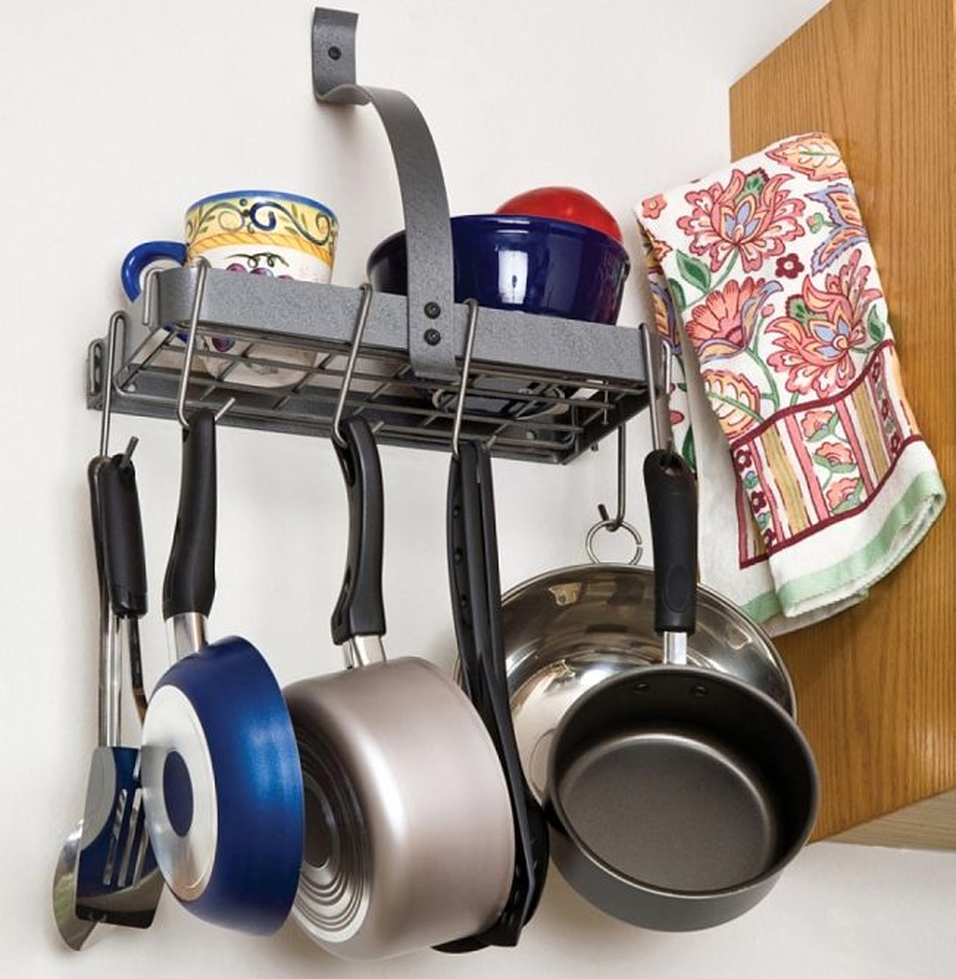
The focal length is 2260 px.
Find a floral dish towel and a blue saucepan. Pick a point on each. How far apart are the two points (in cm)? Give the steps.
Floral dish towel: pixel (787, 384), depth ~ 159.7 cm
Blue saucepan: pixel (218, 741), depth ~ 129.5 cm
Offset across the image ~ 42.7 cm
Depth offset = 159.7 - 129.5 = 30.2 cm
Distance = sqrt(offset across the image**2 + depth offset**2) = sqrt(42.7**2 + 30.2**2) = 52.3 cm
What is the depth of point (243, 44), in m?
1.653
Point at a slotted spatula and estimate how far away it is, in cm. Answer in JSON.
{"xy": [116, 764], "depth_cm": 139.9}
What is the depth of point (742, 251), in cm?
165.5
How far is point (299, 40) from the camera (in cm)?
167.1
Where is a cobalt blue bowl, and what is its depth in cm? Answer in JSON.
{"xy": [522, 265], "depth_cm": 148.3}
